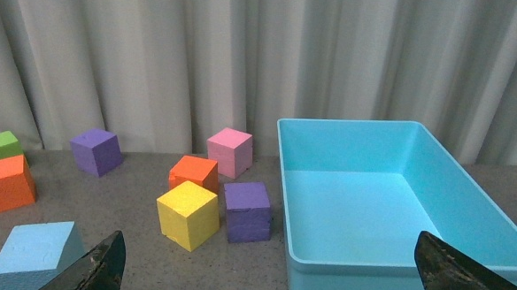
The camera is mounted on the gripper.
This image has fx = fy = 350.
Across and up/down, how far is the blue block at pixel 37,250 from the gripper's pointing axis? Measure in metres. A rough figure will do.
left by 0.20, down by 0.17

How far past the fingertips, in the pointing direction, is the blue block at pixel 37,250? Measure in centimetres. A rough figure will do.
17

